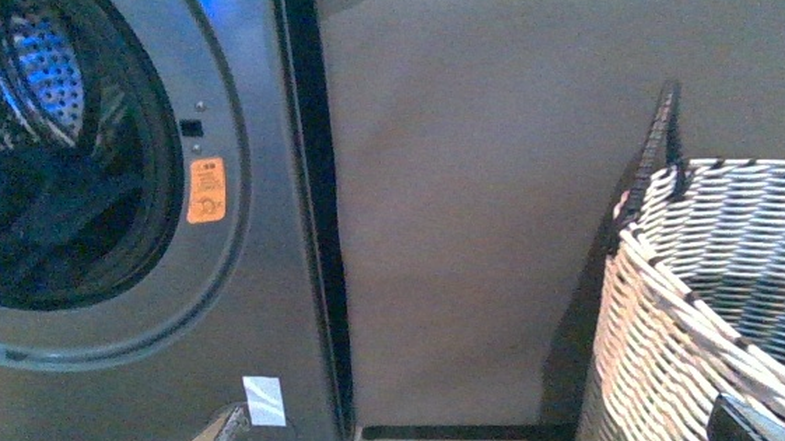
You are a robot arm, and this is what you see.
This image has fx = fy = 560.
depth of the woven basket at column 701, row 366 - 28.0 centimeters
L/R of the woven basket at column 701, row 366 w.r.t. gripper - right
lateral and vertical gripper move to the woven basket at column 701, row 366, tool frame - right: 13.4 centimeters, then down: 10.5 centimeters
